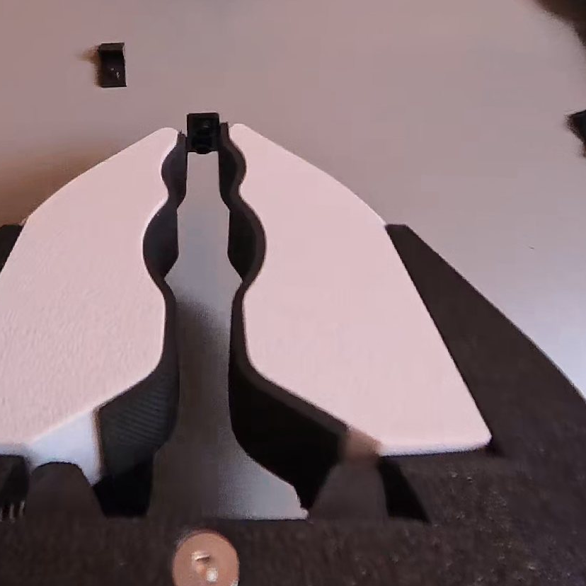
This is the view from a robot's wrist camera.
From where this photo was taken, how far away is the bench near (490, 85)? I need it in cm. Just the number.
18.9
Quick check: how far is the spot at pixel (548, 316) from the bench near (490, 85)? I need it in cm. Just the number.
7.4
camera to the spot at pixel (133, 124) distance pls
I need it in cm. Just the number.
16.8
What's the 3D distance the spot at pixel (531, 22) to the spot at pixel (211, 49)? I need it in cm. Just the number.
11.1
